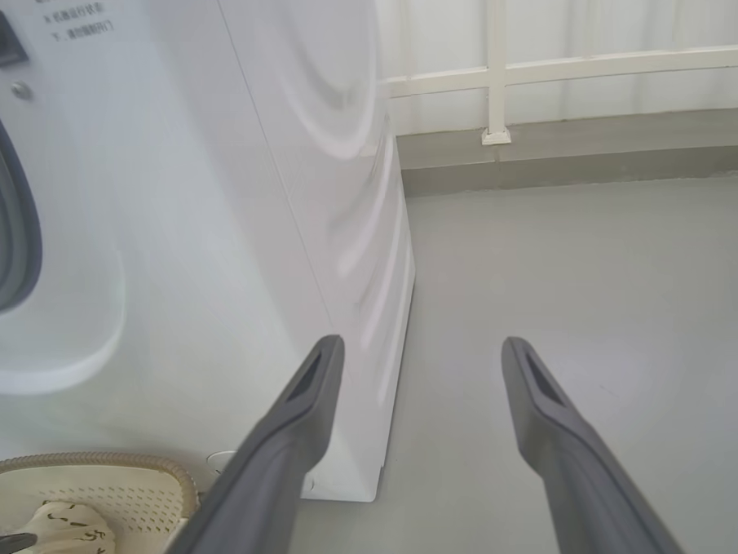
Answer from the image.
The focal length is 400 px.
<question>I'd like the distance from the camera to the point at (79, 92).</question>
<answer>0.20 m</answer>
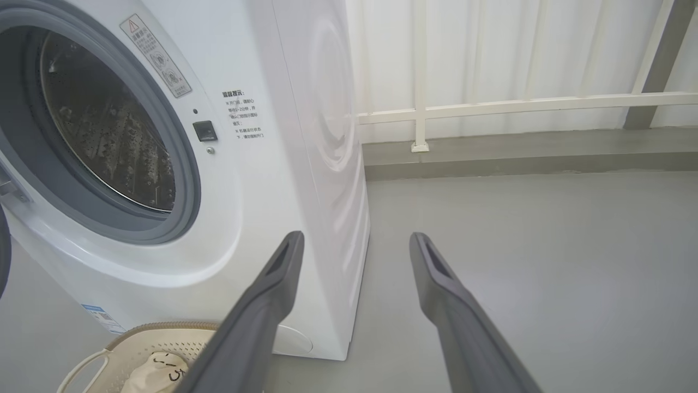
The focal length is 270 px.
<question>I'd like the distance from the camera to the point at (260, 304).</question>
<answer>0.07 m</answer>
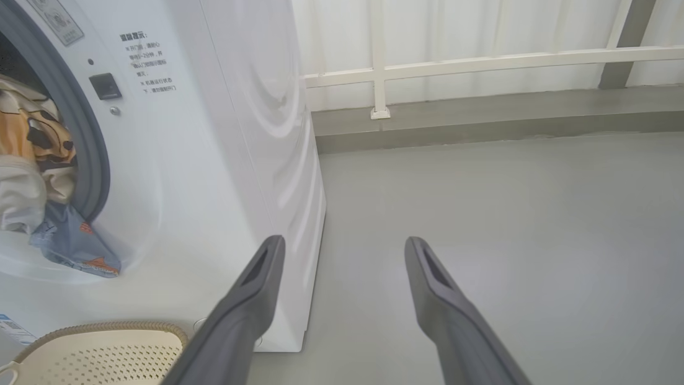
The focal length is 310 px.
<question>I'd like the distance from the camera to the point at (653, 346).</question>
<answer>0.43 m</answer>
